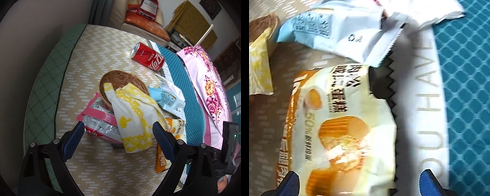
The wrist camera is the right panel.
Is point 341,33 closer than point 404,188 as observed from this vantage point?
No

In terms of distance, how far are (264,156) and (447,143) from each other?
7.09 inches

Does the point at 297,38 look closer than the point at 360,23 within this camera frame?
No

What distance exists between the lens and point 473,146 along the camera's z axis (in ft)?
0.408

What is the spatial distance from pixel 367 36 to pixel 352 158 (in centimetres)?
9.2

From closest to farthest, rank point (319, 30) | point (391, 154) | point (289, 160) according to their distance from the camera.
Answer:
1. point (391, 154)
2. point (289, 160)
3. point (319, 30)

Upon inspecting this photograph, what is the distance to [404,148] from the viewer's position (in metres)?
0.138

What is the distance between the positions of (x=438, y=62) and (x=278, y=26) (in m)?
0.176

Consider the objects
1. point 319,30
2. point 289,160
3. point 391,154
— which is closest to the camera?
point 391,154

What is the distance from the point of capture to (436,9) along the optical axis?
0.540 feet

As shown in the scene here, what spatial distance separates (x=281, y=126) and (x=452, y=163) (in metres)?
0.164

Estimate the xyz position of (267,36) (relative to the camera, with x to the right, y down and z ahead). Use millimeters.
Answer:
(-111, -73, 174)

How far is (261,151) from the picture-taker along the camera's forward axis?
0.171m

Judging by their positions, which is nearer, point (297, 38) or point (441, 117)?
point (441, 117)

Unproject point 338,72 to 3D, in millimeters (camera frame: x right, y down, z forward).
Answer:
(-23, -19, 134)

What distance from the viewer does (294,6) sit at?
0.771 ft

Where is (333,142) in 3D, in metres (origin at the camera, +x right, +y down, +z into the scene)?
(-0.026, 0.031, 0.125)

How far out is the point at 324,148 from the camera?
0.126 meters

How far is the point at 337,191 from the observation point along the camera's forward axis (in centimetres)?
11.0

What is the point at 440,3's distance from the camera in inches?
6.55

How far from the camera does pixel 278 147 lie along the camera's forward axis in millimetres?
166

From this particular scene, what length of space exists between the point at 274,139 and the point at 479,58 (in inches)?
8.53

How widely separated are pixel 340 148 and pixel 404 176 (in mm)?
55
